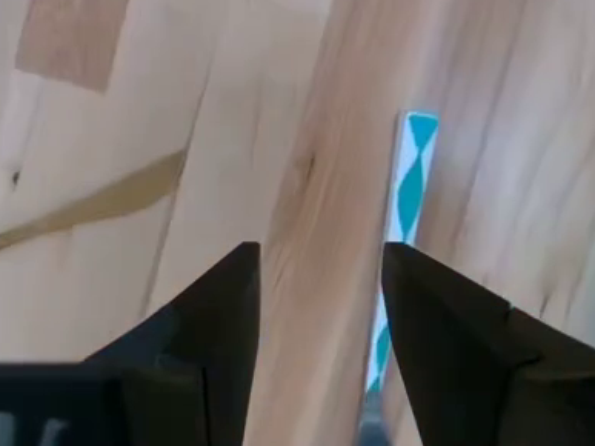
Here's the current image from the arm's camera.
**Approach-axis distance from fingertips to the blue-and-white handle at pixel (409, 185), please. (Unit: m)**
0.109 meters

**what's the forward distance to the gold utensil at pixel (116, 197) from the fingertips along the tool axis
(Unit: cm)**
12.1 centimeters

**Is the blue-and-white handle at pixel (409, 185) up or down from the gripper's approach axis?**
Down

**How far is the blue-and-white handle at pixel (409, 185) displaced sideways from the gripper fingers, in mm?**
47 millimeters to the right

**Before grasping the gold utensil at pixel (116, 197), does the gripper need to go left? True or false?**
True

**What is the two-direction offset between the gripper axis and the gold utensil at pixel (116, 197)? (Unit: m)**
0.087 meters to the left / 0.035 meters down

